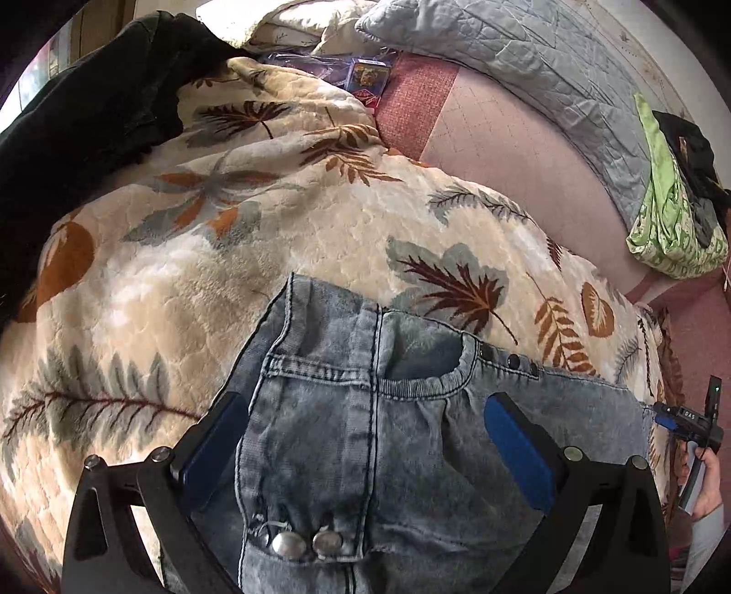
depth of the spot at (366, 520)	4.4 in.
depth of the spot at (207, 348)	6.0 in.
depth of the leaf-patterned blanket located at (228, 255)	6.9 in.
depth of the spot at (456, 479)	4.8 in.
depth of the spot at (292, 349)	6.3 in.
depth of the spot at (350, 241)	9.6 in.
